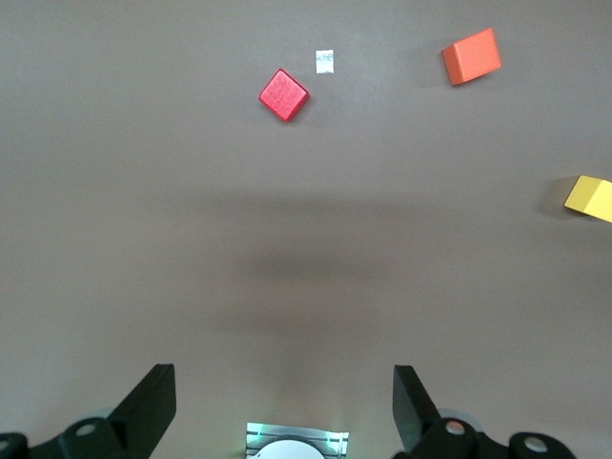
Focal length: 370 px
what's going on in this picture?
a gripper with two black fingers is over a grey surface with a few colourful blocks and a small pale square on it.
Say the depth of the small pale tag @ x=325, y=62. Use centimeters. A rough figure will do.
51cm.
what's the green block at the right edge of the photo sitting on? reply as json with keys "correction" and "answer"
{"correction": "the block at the right edge is yellow, not green", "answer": "a plain grey surface"}
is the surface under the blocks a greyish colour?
yes, the surface is a plain grey.
